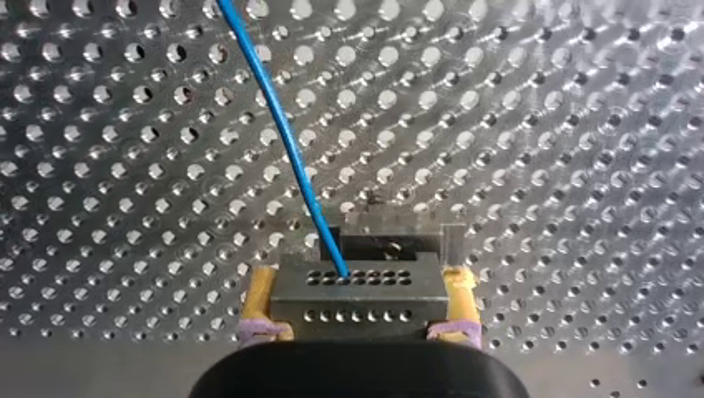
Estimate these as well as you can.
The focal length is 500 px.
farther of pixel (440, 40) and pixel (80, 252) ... pixel (80, 252)
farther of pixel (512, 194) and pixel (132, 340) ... pixel (132, 340)
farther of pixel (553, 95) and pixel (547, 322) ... pixel (547, 322)
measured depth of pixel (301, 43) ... 23.3 centimeters
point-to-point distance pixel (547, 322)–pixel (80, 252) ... 27.5 centimeters
